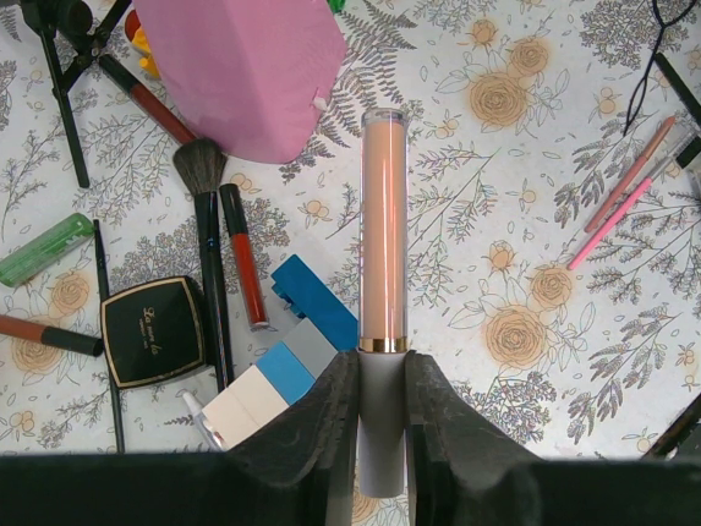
gripper opening for the slim peach gloss tube seen at column 384, row 171: 13 mm
depth to the green tube seen at column 36, row 256: 357 mm
estimated depth of the black compact: 337 mm
the slim peach gloss tube seen at column 384, row 171 major axis length: 106 mm
Euclidean the red gloss seen at column 240, row 241–the green tube seen at column 36, row 256: 141 mm
grip width for the black compact: 65 mm
